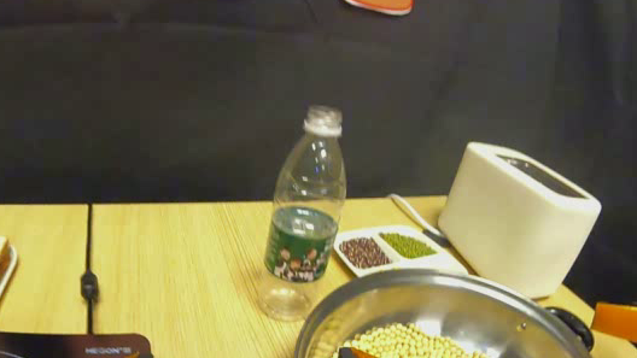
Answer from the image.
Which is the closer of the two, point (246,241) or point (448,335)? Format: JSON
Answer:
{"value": "point (448,335)"}
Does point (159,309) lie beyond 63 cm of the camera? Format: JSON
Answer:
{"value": false}
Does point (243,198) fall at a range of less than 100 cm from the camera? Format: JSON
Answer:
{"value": true}
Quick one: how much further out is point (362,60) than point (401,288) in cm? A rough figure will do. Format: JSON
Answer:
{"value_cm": 25}
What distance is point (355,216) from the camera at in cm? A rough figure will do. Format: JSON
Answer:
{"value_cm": 59}
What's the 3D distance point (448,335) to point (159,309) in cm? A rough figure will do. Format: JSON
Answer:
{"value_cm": 28}
